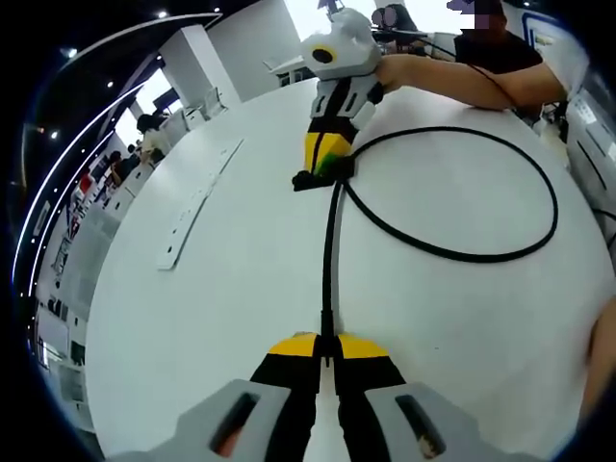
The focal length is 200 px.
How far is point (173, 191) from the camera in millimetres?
357

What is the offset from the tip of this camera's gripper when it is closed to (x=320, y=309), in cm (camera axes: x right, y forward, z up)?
(0.0, 1.4, -0.1)

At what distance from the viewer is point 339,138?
186 mm

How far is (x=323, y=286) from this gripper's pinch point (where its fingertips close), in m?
0.022

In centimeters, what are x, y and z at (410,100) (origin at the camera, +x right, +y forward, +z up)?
(15.8, 28.5, 24.8)

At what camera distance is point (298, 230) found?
18.3 centimetres

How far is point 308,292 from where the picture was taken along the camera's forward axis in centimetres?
14.8

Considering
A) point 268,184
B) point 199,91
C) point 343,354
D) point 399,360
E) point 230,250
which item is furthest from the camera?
point 199,91

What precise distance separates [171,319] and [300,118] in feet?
1.255

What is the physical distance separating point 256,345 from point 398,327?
10.5 cm

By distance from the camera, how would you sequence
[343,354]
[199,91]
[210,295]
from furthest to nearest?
[199,91] > [210,295] > [343,354]

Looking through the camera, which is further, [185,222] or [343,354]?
[185,222]

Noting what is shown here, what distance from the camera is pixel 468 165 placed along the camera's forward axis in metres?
0.170

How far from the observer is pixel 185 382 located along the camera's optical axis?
123 mm

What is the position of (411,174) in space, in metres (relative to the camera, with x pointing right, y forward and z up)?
(0.087, 0.184, 0.062)

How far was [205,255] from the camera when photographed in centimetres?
20.4

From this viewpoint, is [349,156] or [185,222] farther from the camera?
[185,222]

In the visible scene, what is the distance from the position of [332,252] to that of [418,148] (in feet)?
0.526

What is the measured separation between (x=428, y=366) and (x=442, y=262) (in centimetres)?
7.4

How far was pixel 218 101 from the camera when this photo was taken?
245.7cm

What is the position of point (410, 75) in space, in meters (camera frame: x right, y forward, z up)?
(0.123, 0.201, 0.229)

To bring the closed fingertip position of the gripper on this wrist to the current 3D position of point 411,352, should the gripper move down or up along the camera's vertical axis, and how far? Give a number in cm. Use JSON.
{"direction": "down", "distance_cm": 2.3}

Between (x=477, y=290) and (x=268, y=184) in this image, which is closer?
(x=477, y=290)

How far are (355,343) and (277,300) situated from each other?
8.0 centimetres

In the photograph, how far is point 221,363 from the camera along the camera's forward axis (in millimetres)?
130

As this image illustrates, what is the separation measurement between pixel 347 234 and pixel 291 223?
5.7 cm

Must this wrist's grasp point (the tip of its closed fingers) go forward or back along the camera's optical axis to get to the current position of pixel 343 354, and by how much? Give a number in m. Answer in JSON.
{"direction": "back", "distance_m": 0.043}
